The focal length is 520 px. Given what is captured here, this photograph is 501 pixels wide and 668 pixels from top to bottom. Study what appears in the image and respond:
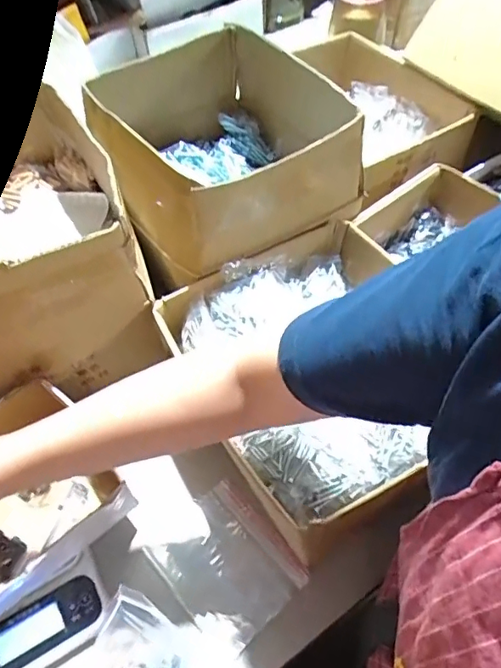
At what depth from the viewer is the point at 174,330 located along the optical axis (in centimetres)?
60.8

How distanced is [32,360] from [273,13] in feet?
3.84

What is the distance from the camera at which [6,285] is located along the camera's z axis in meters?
0.50

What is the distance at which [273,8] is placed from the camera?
130.4cm

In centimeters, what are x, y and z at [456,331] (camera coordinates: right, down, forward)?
(10.0, -0.1, 25.0)

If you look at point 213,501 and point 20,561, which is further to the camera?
point 213,501

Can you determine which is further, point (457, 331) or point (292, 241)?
point (292, 241)

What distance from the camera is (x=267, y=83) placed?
76.7 centimetres

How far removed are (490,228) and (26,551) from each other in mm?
504

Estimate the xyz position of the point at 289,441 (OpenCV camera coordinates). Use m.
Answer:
(0.036, 0.100, 0.482)

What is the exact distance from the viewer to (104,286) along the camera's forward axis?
20.97 inches

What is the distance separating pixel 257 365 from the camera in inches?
14.92

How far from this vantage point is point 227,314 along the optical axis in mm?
578

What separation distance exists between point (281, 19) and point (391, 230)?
84.6cm

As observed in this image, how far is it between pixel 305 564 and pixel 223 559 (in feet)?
0.28

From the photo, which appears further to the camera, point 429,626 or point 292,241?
point 292,241

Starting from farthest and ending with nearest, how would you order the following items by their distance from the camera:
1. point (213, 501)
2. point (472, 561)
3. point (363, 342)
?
1. point (213, 501)
2. point (363, 342)
3. point (472, 561)

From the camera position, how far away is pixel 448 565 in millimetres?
240

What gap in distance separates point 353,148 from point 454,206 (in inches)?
10.17

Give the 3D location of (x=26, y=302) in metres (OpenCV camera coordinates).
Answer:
(-0.224, -0.031, 0.517)

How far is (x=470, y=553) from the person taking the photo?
0.747 feet

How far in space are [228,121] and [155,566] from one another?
2.154 feet

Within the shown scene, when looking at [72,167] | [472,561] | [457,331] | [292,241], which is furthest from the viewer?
[72,167]
